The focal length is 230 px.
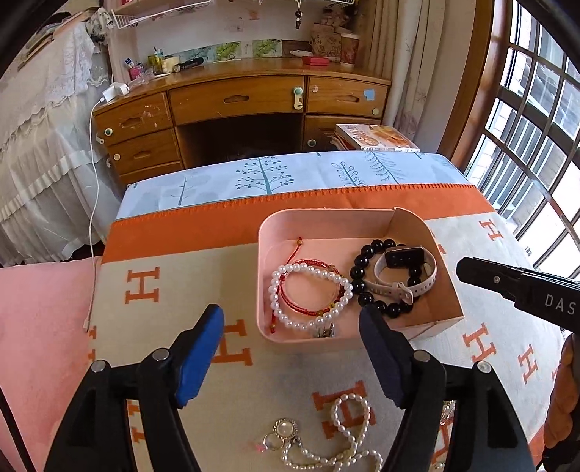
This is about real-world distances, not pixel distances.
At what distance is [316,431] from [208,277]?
0.18m

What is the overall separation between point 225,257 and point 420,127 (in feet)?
3.21

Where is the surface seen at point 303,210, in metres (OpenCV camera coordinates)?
(0.013, -0.025, 0.230)

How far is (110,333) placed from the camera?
0.18 m

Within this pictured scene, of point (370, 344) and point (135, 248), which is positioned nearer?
point (370, 344)

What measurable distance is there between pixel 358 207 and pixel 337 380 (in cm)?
21.5

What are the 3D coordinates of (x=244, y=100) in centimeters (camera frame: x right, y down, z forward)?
(-16.3, -48.9, 73.0)

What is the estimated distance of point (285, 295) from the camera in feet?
0.69

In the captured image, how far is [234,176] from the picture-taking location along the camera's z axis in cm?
34.3

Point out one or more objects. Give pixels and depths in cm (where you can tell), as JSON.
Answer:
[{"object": "white-strapped watch", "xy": [388, 285], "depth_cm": 19.9}, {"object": "magazine", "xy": [377, 137], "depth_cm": 67.5}, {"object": "wooden desk", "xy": [244, 102], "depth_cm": 73.4}, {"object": "window", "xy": [536, 123]}, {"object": "black bead bracelet", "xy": [359, 257]}, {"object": "round pendant", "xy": [284, 427], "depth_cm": 14.0}]

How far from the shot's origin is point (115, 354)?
16.3cm

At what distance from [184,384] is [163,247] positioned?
22.4 cm

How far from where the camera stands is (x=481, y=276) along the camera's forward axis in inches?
4.83

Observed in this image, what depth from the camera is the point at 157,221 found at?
0.28 m

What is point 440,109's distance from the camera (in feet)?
2.18

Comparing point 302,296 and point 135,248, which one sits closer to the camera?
point 302,296

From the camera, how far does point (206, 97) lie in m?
0.69

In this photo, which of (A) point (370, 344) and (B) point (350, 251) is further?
(B) point (350, 251)
